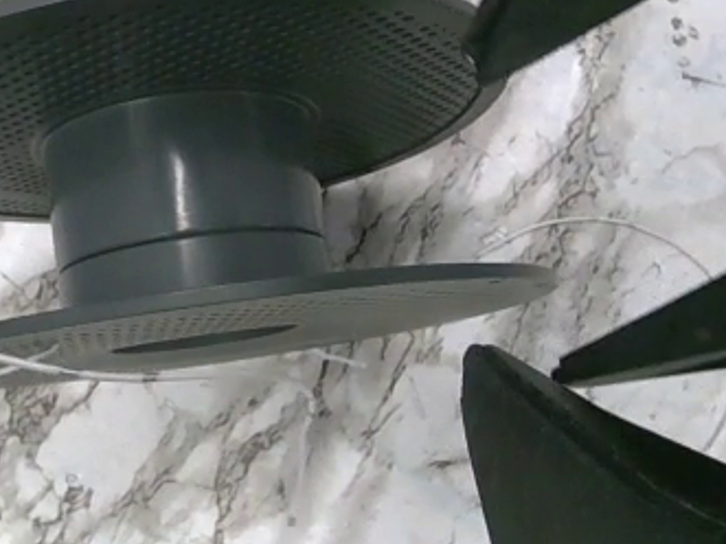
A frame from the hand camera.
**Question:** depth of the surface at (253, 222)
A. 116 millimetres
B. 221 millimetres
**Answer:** B

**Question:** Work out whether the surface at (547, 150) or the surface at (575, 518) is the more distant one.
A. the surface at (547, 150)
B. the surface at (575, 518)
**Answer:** A

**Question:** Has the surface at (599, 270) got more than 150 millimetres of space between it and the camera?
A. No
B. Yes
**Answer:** B

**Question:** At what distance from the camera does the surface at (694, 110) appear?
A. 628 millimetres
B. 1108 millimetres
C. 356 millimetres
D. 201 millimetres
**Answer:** C

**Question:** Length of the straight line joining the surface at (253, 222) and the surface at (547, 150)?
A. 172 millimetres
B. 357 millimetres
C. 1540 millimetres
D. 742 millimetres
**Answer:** A

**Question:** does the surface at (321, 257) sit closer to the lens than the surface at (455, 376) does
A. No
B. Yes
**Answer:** B

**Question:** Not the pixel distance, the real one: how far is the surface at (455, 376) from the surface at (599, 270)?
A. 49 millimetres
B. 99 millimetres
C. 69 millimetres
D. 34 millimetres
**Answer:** C

